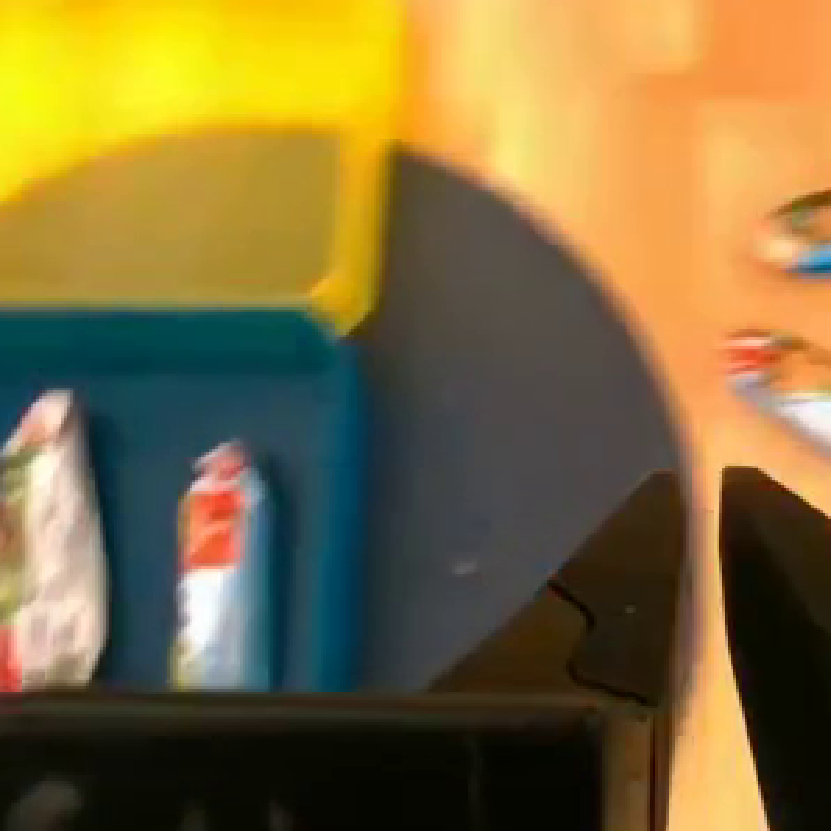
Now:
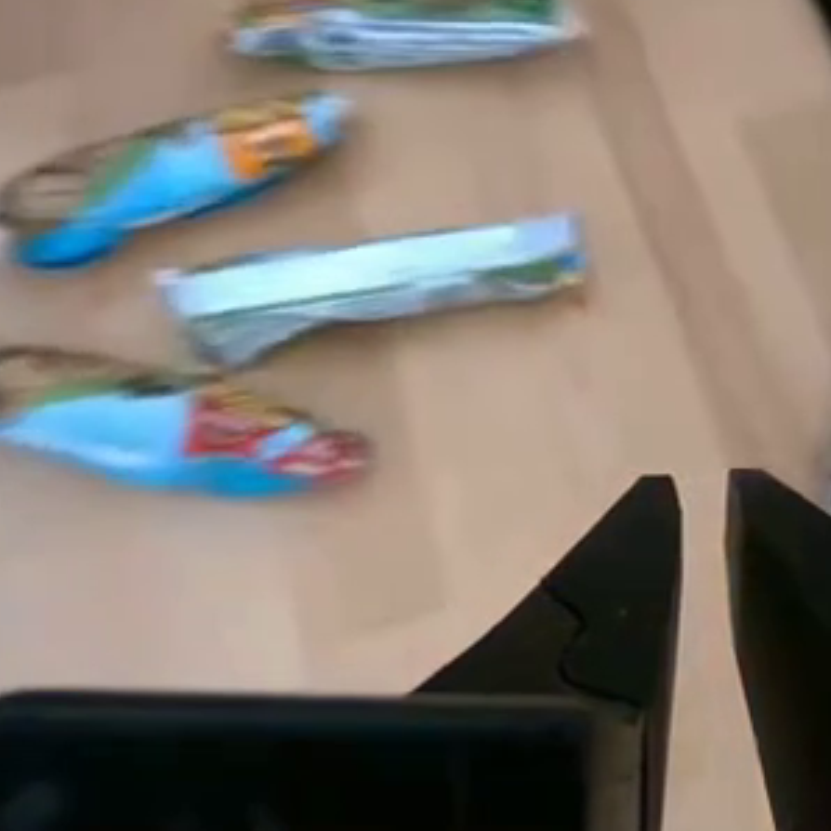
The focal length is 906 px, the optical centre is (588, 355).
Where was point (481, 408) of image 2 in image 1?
out of view
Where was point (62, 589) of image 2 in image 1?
hidden
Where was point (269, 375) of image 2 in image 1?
out of view
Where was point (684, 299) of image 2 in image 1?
out of view
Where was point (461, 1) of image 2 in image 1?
out of view
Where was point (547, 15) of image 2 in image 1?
out of view
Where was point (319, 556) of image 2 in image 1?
out of view
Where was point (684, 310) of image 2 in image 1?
out of view
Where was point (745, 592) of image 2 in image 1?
on the gripper
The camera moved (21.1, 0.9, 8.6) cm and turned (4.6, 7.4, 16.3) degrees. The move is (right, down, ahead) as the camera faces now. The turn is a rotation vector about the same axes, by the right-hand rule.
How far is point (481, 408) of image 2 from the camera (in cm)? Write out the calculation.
Match in image 1: out of view, so can't triangulate
Estimated depth ≈ 29.2 cm
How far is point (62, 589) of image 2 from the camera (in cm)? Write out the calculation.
Match in image 1: hidden, so can't triangulate
Estimated depth ≈ 27.0 cm
